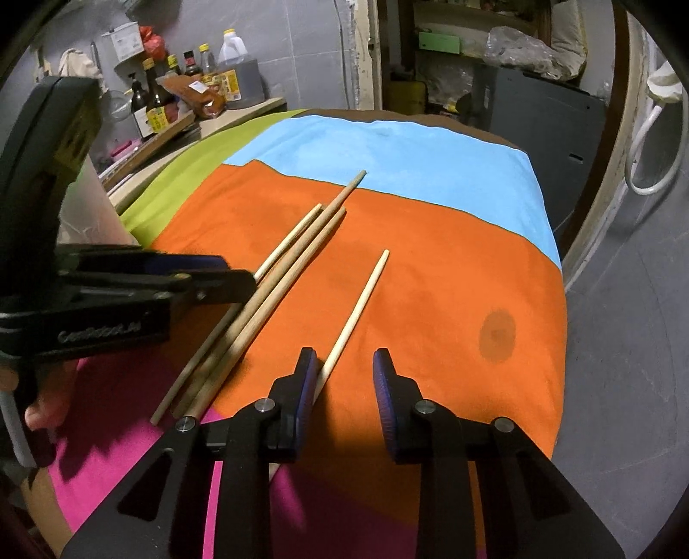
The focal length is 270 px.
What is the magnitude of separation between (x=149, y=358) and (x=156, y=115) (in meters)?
0.761

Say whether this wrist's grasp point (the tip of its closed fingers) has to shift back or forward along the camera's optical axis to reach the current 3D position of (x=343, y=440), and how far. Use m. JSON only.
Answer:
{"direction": "back", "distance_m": 0.027}

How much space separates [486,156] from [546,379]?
24.0cm

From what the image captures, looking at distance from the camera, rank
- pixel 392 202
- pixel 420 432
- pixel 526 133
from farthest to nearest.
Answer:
pixel 526 133
pixel 392 202
pixel 420 432

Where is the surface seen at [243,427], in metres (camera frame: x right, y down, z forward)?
(-0.029, 0.041, 0.066)

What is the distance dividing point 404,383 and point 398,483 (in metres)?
0.048

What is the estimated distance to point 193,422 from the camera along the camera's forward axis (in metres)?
0.065

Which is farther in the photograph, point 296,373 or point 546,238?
point 546,238

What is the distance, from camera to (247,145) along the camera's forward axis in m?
0.288

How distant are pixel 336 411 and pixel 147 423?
0.112m

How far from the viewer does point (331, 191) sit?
0.699ft

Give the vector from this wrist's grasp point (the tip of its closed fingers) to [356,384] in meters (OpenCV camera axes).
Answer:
(0.006, 0.009, -0.011)

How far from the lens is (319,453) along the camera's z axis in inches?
3.89

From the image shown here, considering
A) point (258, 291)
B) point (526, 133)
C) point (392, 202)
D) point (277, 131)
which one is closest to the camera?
point (258, 291)

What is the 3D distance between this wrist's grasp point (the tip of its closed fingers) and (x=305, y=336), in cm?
2.4

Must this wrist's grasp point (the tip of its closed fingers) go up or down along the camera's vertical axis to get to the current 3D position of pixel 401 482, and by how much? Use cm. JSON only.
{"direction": "down", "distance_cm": 4.6}

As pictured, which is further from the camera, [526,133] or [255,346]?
[526,133]

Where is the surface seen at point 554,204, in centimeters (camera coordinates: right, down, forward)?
(88.8, -34.5, 80.1)

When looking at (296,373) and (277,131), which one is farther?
(277,131)

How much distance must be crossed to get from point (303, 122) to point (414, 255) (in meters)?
0.272

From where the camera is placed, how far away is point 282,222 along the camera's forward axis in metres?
0.196

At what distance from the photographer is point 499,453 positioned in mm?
52

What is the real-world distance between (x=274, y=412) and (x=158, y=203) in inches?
11.66

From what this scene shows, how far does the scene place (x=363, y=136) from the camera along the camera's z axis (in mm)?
271

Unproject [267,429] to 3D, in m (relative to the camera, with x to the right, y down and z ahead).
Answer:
(-0.023, 0.044, 0.070)

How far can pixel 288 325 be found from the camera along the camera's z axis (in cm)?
14.2

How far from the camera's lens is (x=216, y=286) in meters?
0.123
